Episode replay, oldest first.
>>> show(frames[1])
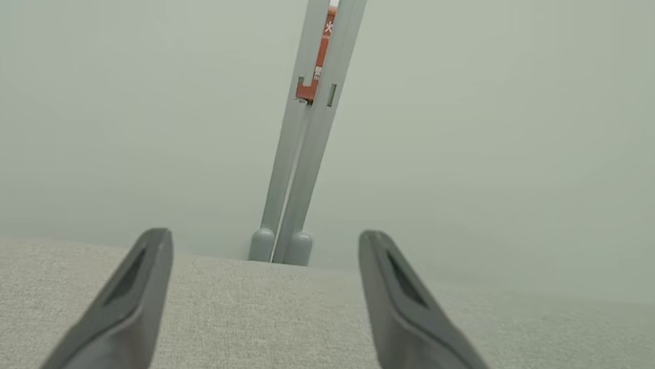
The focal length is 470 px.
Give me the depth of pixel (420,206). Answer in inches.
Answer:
34.2 inches
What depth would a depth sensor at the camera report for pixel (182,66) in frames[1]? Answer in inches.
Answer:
26.2 inches
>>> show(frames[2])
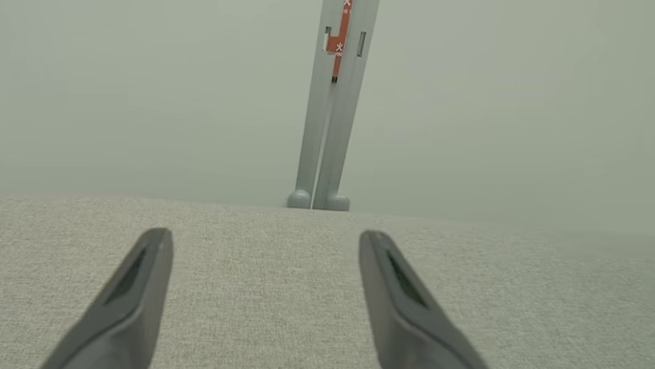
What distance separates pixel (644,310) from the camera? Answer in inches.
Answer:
15.3 inches
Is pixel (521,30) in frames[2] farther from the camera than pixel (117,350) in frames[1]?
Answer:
yes
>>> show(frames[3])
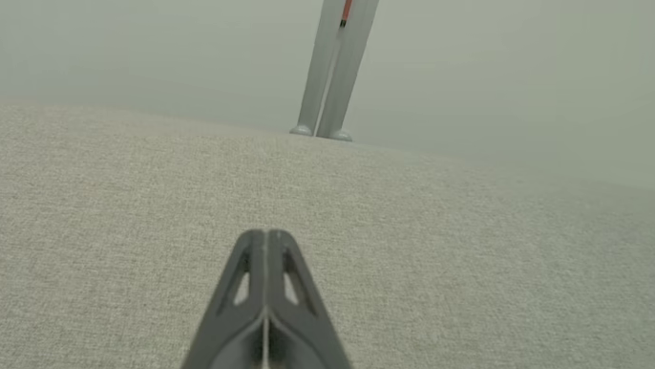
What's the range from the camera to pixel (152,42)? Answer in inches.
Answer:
26.8 inches
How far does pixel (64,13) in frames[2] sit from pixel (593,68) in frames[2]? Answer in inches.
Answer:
32.2 inches
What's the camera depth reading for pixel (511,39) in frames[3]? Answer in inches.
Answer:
30.8 inches
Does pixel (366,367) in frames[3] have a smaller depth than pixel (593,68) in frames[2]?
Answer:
yes
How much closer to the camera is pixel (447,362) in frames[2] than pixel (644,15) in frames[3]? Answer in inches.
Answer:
28.5 inches
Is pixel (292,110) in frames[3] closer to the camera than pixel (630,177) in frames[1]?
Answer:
yes
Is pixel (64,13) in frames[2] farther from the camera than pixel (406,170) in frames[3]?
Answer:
yes
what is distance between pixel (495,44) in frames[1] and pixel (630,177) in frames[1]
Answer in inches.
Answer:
16.2 inches
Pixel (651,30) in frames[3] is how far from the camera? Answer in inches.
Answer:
32.0 inches
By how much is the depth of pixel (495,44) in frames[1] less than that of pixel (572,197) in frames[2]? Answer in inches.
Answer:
6.1 inches
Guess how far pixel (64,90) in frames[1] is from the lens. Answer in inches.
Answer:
24.9 inches
